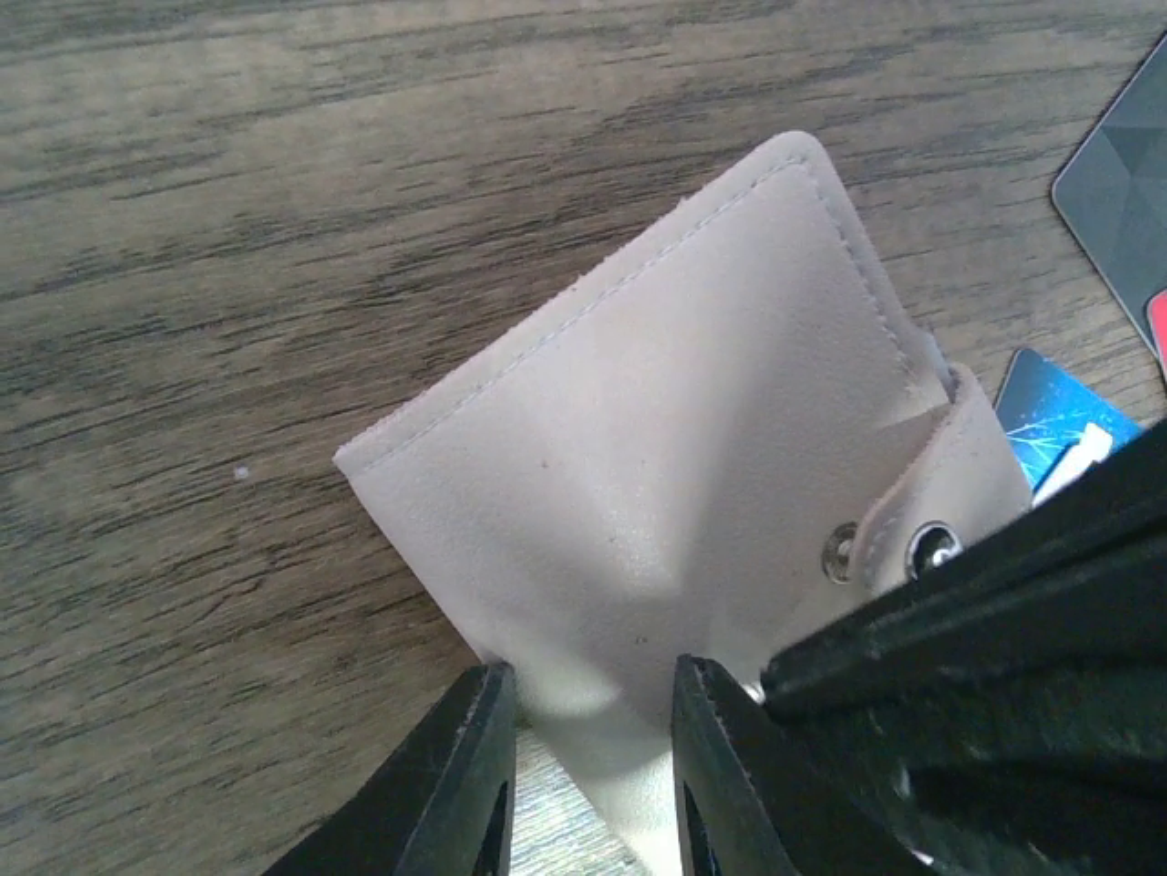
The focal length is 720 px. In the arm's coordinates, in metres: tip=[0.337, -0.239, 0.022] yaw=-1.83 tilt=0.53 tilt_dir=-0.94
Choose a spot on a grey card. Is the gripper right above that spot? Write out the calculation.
Grey card: at (1113, 187)
Going straight down, the gripper lands at: (595, 704)
Error right in the picture ≈ 0.112 m
Error up in the picture ≈ 0.084 m
Picture right, in the arm's axes = (cos(yaw), sin(yaw)) = (cos(-1.83), sin(-1.83)) = (-0.256, -0.967)
Picture up, in the arm's axes = (-sin(yaw), cos(yaw)) = (0.967, -0.256)
Move = error right × picture right + error up × picture up = 0.112 × (-0.256, -0.967) + 0.084 × (0.967, -0.256) = (0.053, -0.130) m
New position = tip + move = (0.337, -0.239) + (0.053, -0.130) = (0.390, -0.369) m
Distance to move = √(0.053² + (-0.130)²) = 0.140 m
Lined up (within 0.02 m)? 0.140 ≥ 0.02, so no
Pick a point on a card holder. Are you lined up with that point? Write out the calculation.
Card holder: at (702, 455)
Going straight down, the gripper lands at: (595, 704)
Error right in the picture ≈ 0.011 m
Error up in the picture ≈ 0.034 m
Picture right, in the arm's axes = (cos(yaw), sin(yaw)) = (cos(-1.83), sin(-1.83)) = (-0.256, -0.967)
Picture up, in the arm's axes = (-sin(yaw), cos(yaw)) = (0.967, -0.256)
Move = error right × picture right + error up × picture up = 0.011 × (-0.256, -0.967) + 0.034 × (0.967, -0.256) = (0.030, -0.019) m
New position = tip + move = (0.337, -0.239) + (0.030, -0.019) = (0.367, -0.258) m
Distance to move = √(0.030² + (-0.019)²) = 0.036 m
Lined up (within 0.02 m)? 0.036 ≥ 0.02, so no
